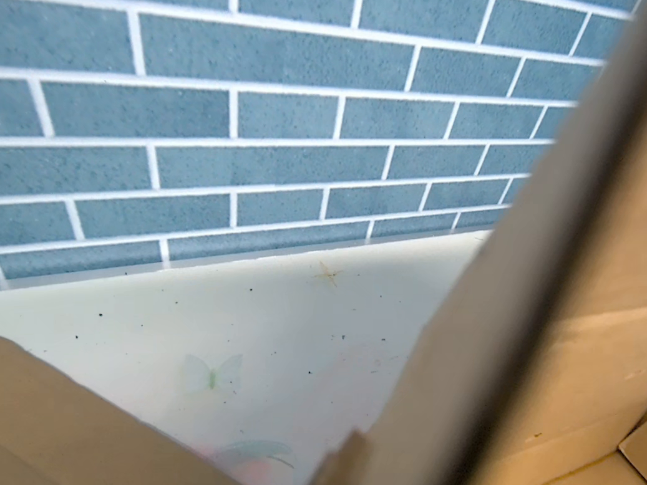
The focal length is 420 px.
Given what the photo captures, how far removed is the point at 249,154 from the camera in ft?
1.27

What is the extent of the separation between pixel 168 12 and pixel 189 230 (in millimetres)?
162

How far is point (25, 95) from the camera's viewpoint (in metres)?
0.31

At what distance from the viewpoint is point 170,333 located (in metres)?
0.32

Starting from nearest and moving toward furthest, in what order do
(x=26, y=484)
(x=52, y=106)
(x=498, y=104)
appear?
(x=26, y=484) < (x=52, y=106) < (x=498, y=104)

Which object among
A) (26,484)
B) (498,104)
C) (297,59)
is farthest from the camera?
(498,104)

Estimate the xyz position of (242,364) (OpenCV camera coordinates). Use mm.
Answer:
(-60, 87, 307)

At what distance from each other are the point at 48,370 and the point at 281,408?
15.2 centimetres

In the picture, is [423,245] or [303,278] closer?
[303,278]

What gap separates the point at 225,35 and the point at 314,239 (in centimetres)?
19.8

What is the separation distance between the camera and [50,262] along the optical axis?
375 mm

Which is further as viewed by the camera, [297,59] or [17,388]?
[297,59]

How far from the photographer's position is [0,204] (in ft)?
1.11

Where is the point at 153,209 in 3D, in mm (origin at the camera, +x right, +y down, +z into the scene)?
(-144, -22, 383)

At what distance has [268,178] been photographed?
16.01 inches

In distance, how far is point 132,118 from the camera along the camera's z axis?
0.34 meters

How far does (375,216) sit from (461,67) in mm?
159

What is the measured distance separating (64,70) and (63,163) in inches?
2.41

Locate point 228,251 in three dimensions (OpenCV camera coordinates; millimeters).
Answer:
(-94, 13, 436)

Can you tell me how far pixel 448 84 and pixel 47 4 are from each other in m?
0.31

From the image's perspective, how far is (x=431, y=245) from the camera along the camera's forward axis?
465 mm

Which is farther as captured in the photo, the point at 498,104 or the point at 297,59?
the point at 498,104

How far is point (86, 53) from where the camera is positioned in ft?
1.01
